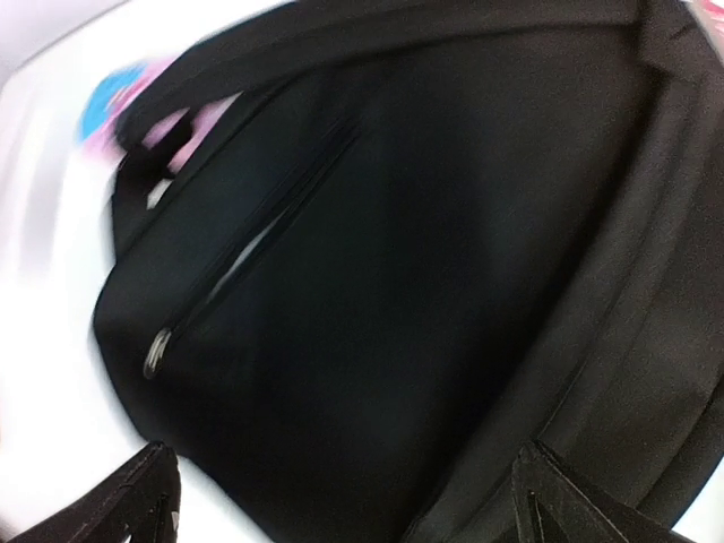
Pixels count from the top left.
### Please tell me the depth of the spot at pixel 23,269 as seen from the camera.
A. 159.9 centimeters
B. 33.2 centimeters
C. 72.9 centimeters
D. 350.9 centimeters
B

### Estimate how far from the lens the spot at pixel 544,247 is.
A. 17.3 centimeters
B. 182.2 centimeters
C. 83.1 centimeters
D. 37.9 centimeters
A

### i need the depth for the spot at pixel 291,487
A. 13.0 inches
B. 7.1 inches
B

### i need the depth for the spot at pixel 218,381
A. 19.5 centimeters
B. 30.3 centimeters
A

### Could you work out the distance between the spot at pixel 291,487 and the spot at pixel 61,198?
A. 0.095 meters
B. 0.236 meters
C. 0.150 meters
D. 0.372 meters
D

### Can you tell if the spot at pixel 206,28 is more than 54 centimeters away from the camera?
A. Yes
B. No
B

